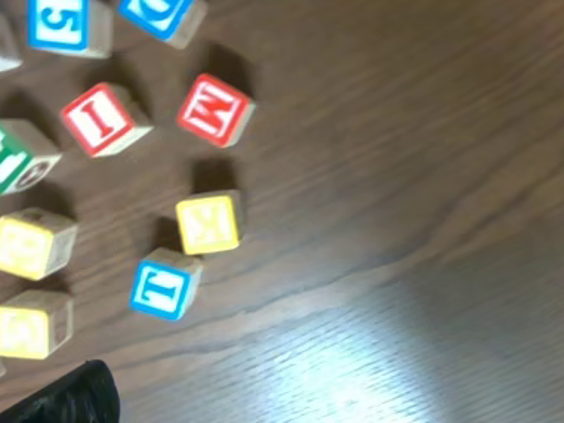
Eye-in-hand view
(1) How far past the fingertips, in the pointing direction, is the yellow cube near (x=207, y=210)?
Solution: Something like 6.8 inches.
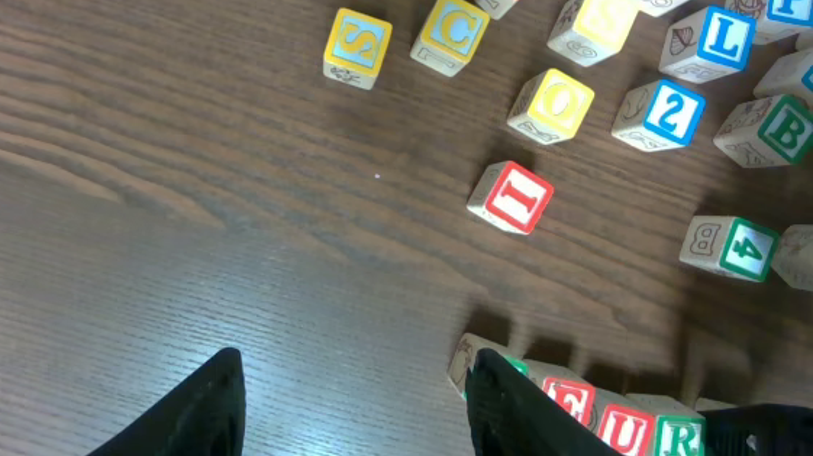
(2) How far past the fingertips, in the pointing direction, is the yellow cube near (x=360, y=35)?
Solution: Something like 7.5 inches.
